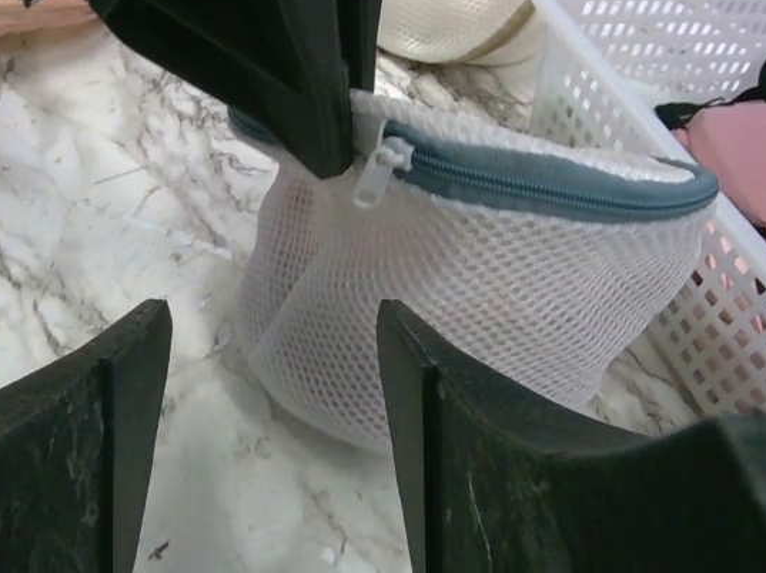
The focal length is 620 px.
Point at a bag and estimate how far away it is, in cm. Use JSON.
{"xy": [488, 260], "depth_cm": 16.6}
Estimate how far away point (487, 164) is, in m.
0.150
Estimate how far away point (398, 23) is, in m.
0.444
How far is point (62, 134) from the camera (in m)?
0.358
